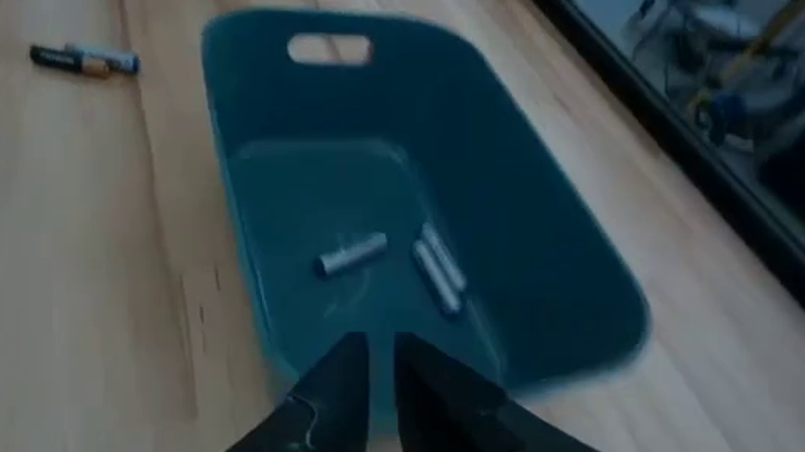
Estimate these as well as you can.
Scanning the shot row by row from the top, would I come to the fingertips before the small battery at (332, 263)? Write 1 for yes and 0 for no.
0.
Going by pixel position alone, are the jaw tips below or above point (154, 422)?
The jaw tips appear above point (154, 422) in the frame.
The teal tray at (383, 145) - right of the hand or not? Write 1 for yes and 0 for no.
1
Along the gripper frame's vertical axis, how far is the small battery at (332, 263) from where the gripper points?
You'd move 1.2 in down.
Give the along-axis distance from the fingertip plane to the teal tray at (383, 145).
Something like 8.8 in.
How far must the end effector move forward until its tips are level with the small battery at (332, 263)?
5.5 in.
